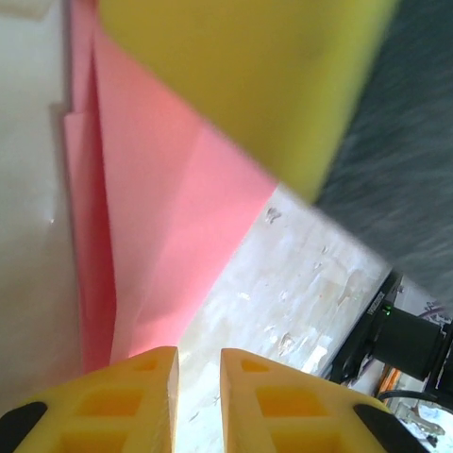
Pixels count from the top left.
With the gripper as reference, the folded pink paper at (157, 208) sits to the left.
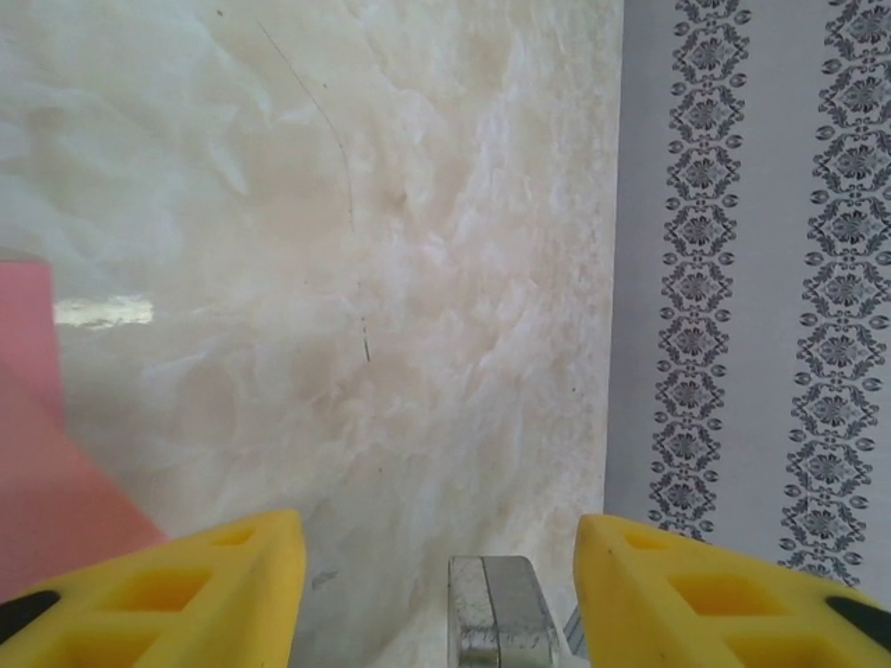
With the gripper as reference, the paper at (43, 486) sits to the left.
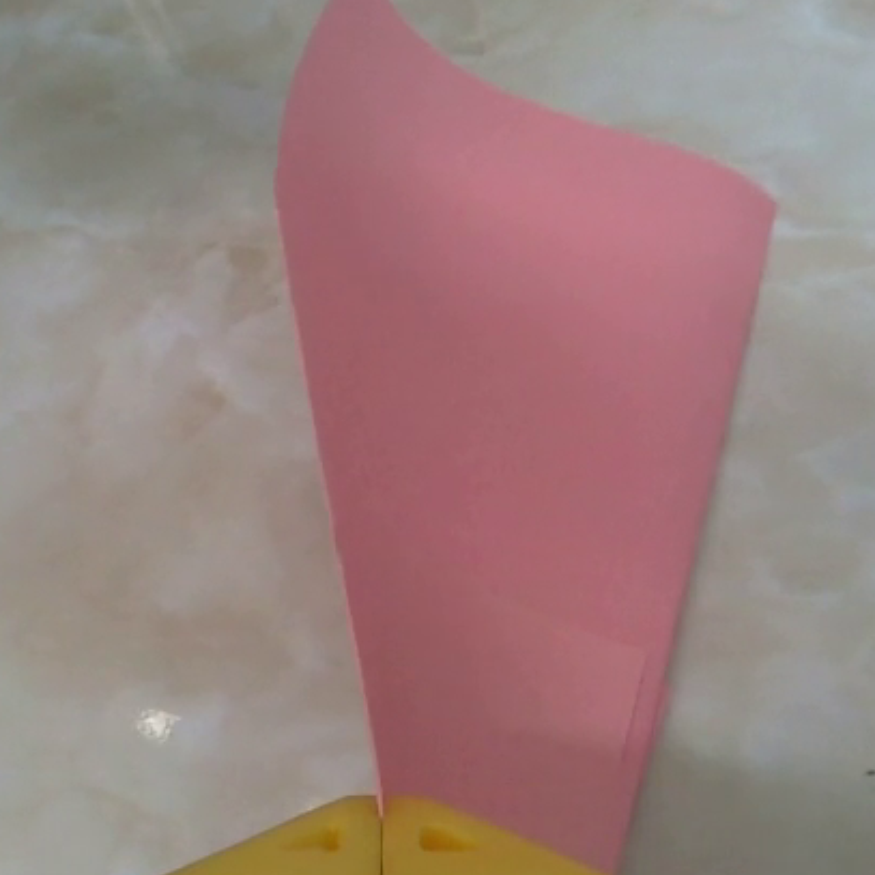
With the gripper as reference, the paper plane at (521, 426) sits to the right.
